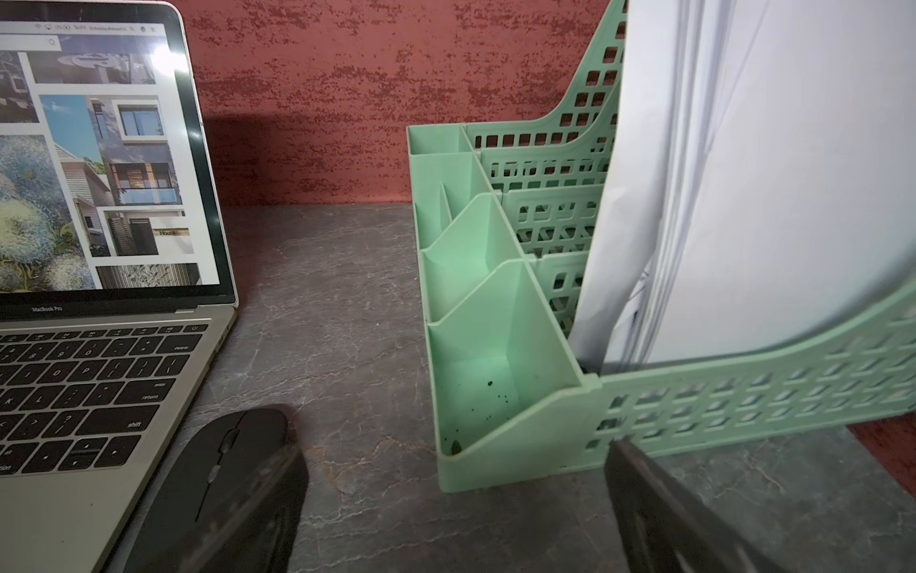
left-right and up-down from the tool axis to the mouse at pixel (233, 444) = 0.131 m left; 0.078 m down.
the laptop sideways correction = 0.282 m left.
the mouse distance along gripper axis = 0.066 m.
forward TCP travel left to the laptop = 0.167 m.
